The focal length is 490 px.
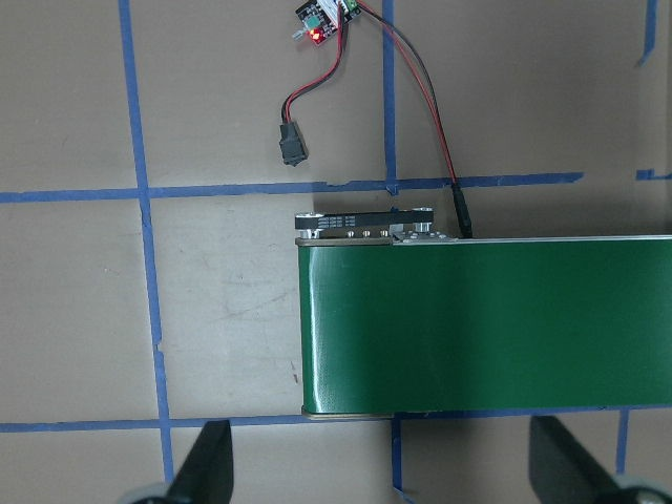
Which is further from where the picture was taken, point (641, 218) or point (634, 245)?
point (641, 218)

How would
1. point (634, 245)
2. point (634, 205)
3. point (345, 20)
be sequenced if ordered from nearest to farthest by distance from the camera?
1. point (634, 245)
2. point (345, 20)
3. point (634, 205)

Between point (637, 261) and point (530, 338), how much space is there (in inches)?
4.34

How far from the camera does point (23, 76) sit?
1.478ft

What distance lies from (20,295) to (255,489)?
1.026 ft

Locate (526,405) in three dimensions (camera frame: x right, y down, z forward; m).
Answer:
(0.166, 0.134, 0.430)

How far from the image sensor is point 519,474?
0.520m

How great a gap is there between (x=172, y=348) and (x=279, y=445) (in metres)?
0.152

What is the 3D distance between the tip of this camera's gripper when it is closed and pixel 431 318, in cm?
26.4

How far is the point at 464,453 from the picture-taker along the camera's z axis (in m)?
0.516

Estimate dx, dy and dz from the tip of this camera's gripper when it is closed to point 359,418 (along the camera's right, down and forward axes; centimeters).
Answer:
(0.9, 11.3, 34.5)

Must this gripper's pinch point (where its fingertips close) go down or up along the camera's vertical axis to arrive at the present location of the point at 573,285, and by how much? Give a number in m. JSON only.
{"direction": "up", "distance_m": 0.031}

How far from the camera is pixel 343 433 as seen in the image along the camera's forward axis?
0.511 meters

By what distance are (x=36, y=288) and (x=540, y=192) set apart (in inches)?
19.90

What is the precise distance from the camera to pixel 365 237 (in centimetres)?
41.0

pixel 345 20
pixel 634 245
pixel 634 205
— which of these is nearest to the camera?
pixel 634 245

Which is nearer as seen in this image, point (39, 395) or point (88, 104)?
point (88, 104)

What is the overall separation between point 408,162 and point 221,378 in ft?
0.947

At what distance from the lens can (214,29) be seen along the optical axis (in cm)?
44.6

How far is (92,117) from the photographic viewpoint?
45.7cm

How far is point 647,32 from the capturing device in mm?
451

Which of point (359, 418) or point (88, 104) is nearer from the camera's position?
point (88, 104)

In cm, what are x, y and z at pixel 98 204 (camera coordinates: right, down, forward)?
(-23.2, -4.8, 47.0)

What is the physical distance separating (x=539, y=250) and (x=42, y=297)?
0.472m

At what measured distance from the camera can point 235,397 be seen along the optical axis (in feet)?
1.654

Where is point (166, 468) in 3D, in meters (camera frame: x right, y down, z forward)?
(-0.183, 0.228, 0.516)

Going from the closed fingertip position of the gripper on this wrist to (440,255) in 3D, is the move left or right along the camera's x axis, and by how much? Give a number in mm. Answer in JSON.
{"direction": "right", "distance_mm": 73}
